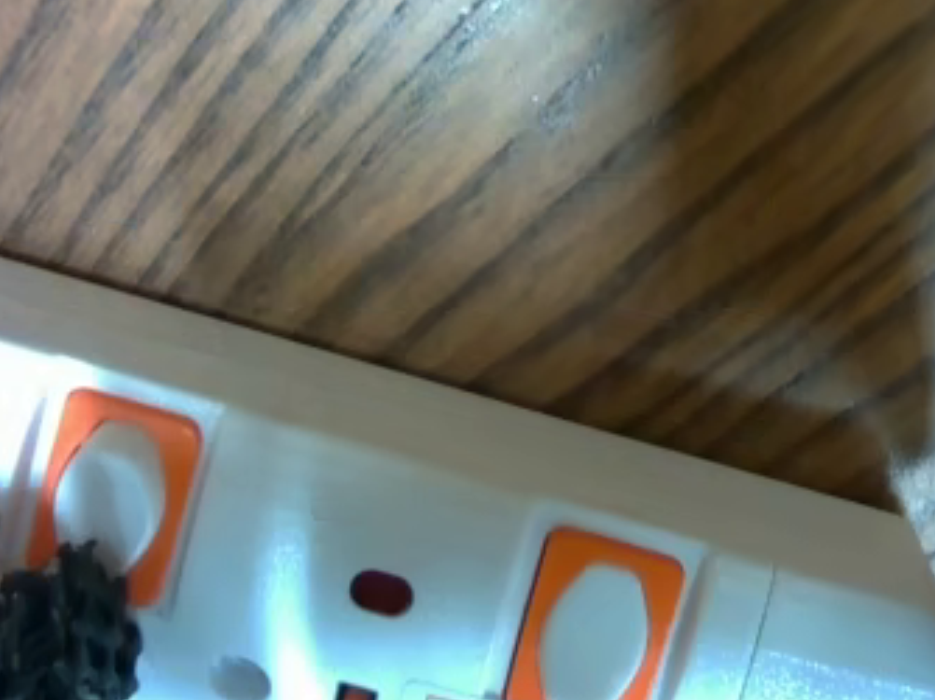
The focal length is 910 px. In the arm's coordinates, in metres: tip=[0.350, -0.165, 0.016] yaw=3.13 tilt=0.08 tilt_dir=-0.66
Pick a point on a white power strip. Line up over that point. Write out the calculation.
White power strip: pixel (463, 586)
Where the gripper would land: (575, 601)
Offset right in the picture ≈ -0.012 m
Offset up in the picture ≈ 0.002 m
Picture right, in the arm's axes = (cos(yaw), sin(yaw)) = (cos(3.13), sin(3.13)) = (-1.000, 0.012)
Picture up, in the arm's axes = (-sin(yaw), cos(yaw)) = (-0.012, -1.000)
Move = offset right * picture right + offset up * picture up = -0.012 * (-1.000, 0.012) + 0.002 * (-0.012, -1.000) = (0.012, -0.002) m
Target = tip + move = (0.350, -0.165) + (0.012, -0.002) = (0.362, -0.167) m
Distance to move = sqrt(0.012^2 + (-0.002)^2) = 0.012 m
Already lined up (within 0.02 m)? 0.012 < 0.02, so yes
